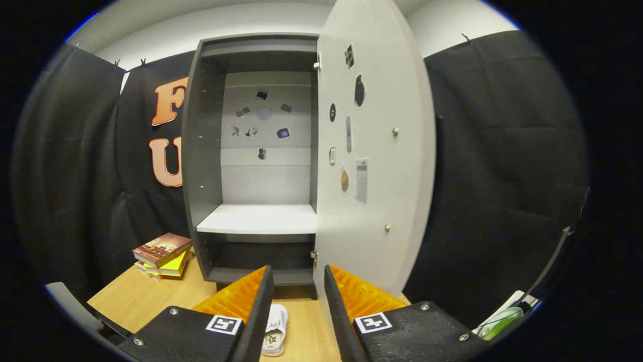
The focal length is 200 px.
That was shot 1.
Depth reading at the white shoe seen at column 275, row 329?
38.9 cm
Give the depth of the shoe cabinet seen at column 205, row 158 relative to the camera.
53.4 cm
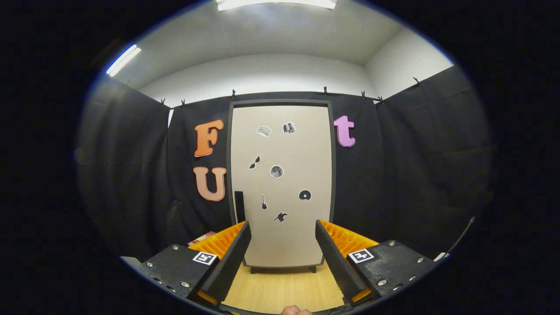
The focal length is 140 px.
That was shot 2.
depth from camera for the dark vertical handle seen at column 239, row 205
45.2 cm
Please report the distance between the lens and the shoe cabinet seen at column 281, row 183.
46.6 cm
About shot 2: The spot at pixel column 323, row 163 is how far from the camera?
47.1 cm
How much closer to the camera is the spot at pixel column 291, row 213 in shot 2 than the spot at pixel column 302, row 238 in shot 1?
31.4 cm
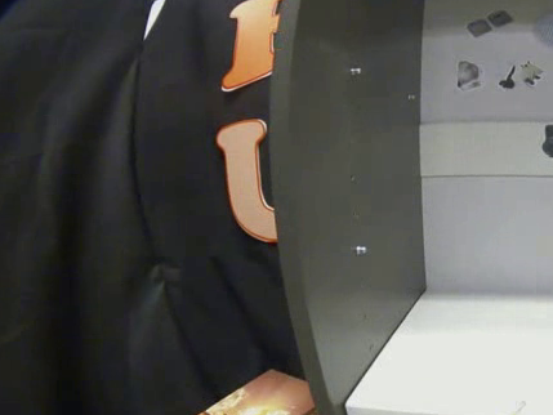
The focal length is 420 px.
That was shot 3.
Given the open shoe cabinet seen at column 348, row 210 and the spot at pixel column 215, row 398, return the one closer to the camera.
the open shoe cabinet seen at column 348, row 210
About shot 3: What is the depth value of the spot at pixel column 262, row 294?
88.6 cm
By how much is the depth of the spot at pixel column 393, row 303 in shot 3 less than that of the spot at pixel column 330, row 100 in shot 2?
61.3 cm
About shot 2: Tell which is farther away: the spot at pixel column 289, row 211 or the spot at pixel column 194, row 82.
the spot at pixel column 194, row 82
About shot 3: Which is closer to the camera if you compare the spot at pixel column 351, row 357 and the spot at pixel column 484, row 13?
the spot at pixel column 351, row 357
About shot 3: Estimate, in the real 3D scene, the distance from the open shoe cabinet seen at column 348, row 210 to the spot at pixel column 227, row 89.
66.2 cm
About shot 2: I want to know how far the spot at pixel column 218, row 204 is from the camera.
91.4 cm
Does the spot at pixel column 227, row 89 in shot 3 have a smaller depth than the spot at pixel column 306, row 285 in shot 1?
nope
